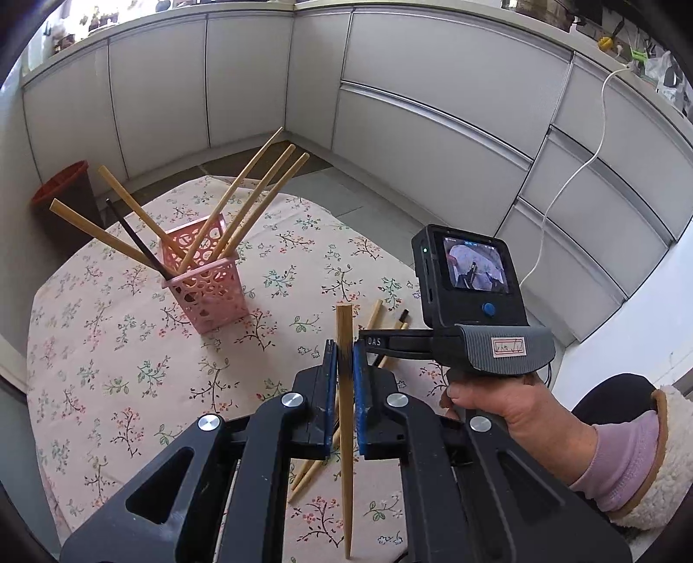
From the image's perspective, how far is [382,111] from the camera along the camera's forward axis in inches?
29.37

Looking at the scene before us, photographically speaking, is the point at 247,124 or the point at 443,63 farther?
the point at 247,124

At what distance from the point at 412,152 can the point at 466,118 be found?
8.68 inches

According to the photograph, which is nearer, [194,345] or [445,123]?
[194,345]

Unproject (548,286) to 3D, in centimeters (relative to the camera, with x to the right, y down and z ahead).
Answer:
(56.5, 1.0, 59.6)

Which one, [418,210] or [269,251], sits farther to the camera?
[418,210]

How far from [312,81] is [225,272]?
3.474 ft

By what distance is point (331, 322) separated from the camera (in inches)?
12.11

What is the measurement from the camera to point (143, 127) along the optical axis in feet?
2.242

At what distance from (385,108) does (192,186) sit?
25.33 inches

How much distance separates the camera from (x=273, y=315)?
30.3cm

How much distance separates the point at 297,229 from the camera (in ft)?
1.337

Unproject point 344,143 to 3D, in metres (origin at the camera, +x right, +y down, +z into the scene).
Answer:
(-0.009, -0.548, 0.947)

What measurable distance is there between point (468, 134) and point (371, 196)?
472mm

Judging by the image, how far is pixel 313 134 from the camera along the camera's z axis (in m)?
1.051

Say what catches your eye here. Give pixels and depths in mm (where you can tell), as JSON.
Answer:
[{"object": "wooden chopstick", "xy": [345, 438], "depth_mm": 113}, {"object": "pink perforated holder", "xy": [208, 282], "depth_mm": 223}, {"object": "red bin", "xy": [65, 191]}]

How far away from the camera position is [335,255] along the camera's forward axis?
38.0cm

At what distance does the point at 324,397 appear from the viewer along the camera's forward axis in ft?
0.267
